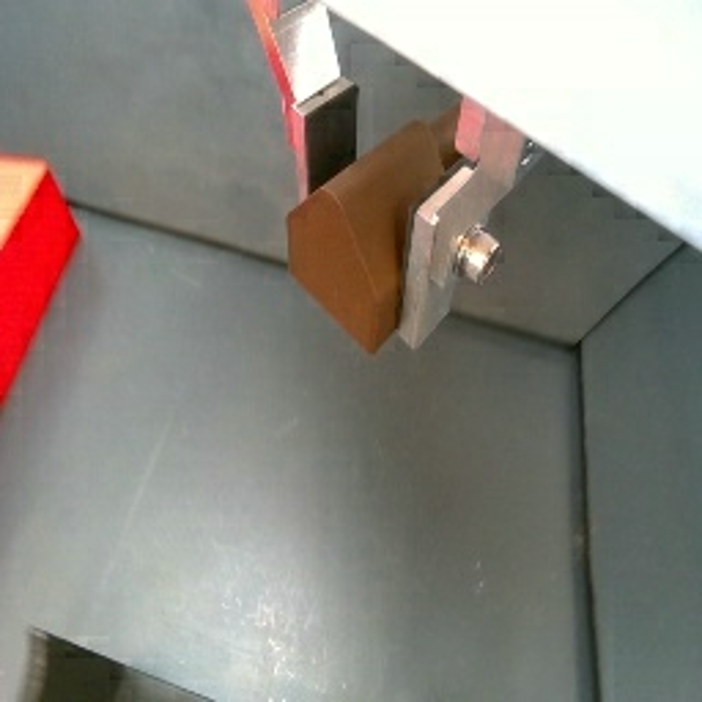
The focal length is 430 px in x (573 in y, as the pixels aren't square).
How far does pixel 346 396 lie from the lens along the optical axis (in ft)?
0.904

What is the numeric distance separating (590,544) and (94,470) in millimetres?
281

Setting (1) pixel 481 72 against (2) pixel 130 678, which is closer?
(1) pixel 481 72

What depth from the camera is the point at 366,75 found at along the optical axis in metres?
0.283

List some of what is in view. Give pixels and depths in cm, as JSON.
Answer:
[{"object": "board", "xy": [23, 253], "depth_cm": 27.8}]

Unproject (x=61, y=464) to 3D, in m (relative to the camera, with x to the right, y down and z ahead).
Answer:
(-0.166, 0.049, 0.251)

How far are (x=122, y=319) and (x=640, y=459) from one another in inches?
12.93

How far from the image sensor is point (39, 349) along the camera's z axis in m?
0.287

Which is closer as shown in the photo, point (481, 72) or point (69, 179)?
point (481, 72)

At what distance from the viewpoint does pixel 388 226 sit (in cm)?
12.4

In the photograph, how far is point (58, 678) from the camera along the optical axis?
0.512ft

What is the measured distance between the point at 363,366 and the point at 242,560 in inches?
4.60

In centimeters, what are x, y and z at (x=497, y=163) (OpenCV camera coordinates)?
(3.7, -3.4, 10.2)

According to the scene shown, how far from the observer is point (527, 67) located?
69 mm

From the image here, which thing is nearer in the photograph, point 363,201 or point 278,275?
point 363,201

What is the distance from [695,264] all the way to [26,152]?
1.577 ft

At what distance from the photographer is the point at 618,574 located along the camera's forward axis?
0.213 meters

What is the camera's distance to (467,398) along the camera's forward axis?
0.276 m
